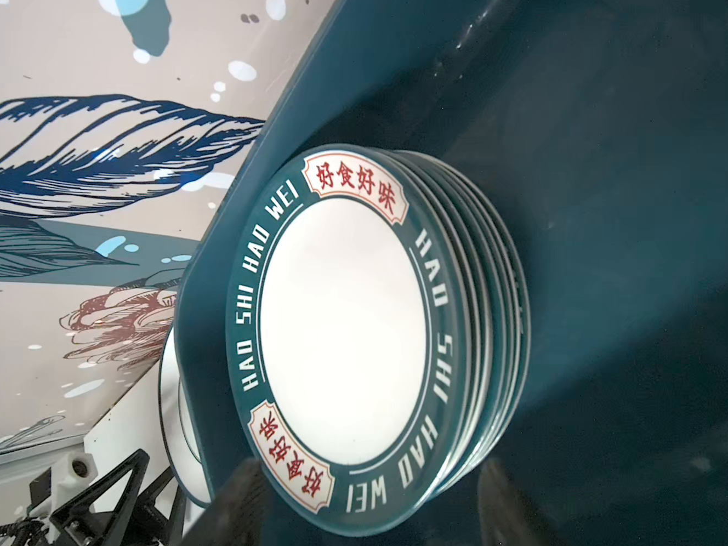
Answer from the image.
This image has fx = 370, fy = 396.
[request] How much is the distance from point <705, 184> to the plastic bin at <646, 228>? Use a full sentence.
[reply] Measured in 3D, the distance from point <705, 184> to the plastic bin at <646, 228> is 2.4 cm.
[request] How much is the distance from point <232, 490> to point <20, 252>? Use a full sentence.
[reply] Measured in 3D, the distance from point <232, 490> to point <20, 252> is 29.5 cm.
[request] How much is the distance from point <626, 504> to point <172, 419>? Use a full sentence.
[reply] Measured in 3D, the distance from point <626, 504> to point <172, 419> is 42.1 cm.
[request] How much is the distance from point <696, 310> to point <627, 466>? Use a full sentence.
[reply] Measured in 3D, the distance from point <696, 310> to point <627, 466> is 6.6 cm.
